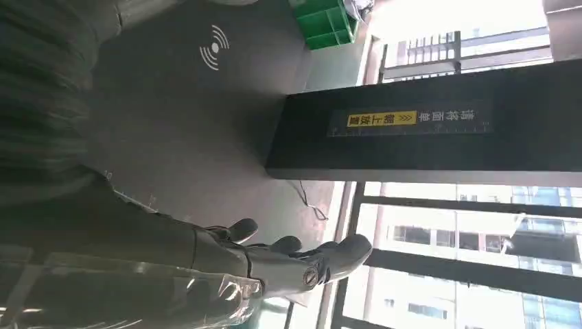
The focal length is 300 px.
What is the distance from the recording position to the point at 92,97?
9.18 inches

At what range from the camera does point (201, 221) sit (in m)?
0.356

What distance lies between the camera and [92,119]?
0.234 meters
